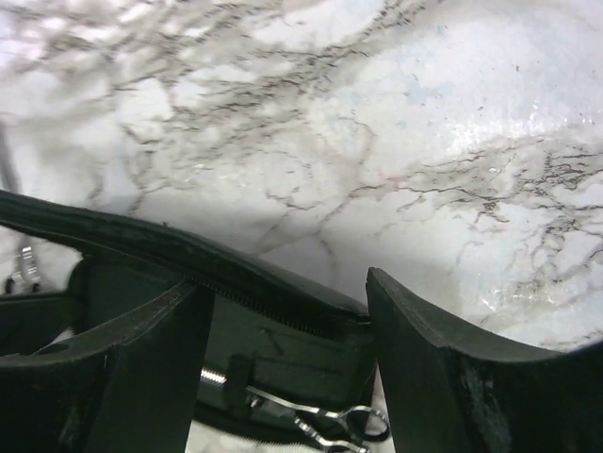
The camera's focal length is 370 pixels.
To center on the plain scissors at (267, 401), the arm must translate left.
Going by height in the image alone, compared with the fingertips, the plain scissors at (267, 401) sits lower.
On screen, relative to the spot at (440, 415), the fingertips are higher.
